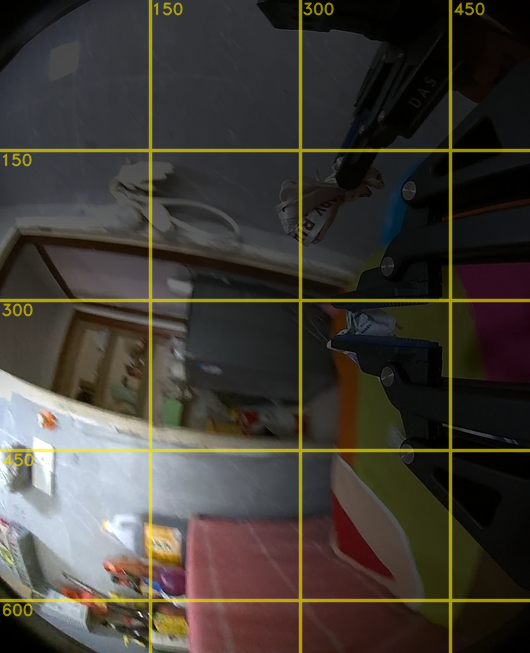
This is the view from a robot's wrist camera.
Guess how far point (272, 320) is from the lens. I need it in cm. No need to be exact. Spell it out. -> One hundred thirty centimetres.
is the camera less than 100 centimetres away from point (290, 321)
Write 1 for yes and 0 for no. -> 0
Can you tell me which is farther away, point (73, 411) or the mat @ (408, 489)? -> Point (73, 411).
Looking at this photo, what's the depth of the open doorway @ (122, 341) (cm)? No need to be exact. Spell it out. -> One hundred ninety-one centimetres.
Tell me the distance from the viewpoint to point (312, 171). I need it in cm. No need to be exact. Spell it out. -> Seventy-four centimetres.
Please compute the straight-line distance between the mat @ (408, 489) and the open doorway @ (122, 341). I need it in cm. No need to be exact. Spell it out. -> Two hundred twenty-six centimetres.
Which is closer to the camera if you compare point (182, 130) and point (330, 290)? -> Point (182, 130).
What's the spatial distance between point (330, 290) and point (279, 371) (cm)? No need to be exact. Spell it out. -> Forty-five centimetres.
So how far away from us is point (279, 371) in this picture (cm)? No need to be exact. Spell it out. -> One hundred twenty centimetres.
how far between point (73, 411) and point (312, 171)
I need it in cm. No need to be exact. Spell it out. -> One hundred ten centimetres.
